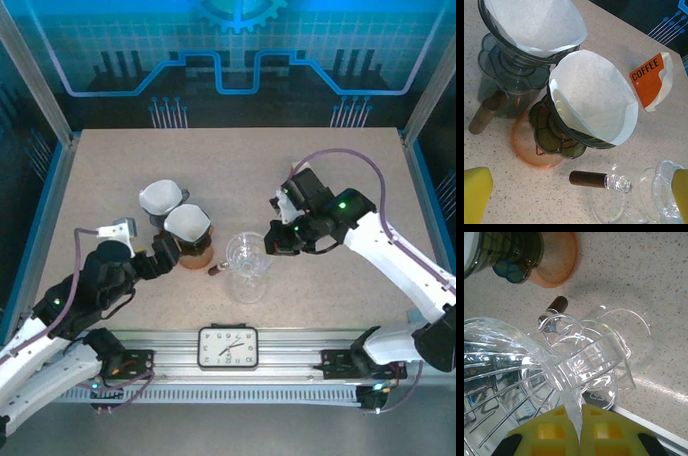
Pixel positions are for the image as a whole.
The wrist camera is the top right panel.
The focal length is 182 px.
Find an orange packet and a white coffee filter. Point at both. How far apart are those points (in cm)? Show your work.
Orange packet: pixel (648, 79), depth ≈ 50.2 cm
White coffee filter: pixel (593, 93), depth ≈ 22.9 cm
Offset in the image plane ≈ 18.9 cm
Depth offset = 50.2 - 22.9 = 27.3 cm
Total distance = √(offset in the image plane² + depth offset²) = √(18.9² + 27.3²) = 33.2 cm
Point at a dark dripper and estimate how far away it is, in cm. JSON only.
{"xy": [560, 140], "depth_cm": 23.7}
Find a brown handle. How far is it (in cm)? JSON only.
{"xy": [587, 178], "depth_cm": 26.8}
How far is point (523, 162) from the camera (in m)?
0.28
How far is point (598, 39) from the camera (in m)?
0.54
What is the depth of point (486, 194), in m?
0.09
